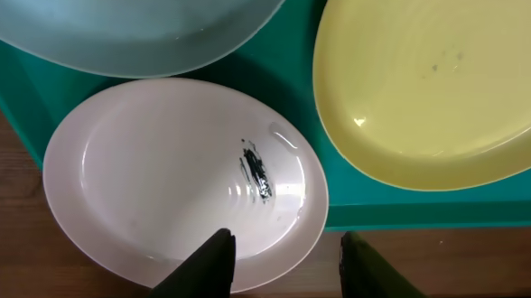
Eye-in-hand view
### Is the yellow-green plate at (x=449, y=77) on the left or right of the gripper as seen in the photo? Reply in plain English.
To reach the yellow-green plate at (x=449, y=77), the hand has to go right.

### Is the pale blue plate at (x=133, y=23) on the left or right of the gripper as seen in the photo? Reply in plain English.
To reach the pale blue plate at (x=133, y=23), the hand has to go left.

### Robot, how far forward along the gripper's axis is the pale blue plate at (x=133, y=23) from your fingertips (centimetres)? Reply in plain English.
In the pointing direction, the distance still to close between the jaws and the pale blue plate at (x=133, y=23) is 9 centimetres.

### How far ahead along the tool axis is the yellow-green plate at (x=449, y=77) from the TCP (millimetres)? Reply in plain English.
The axial distance from the jaws to the yellow-green plate at (x=449, y=77) is 105 millimetres.

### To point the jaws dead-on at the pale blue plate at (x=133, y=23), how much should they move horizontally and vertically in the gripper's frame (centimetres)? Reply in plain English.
In gripper coordinates, pointing the fingers straight at the pale blue plate at (x=133, y=23) calls for a shift of 8 centimetres to the left and 6 centimetres up.

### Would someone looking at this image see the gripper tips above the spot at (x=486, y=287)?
Yes.

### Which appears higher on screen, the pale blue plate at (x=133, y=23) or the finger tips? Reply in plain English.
The pale blue plate at (x=133, y=23) is higher in the photo.

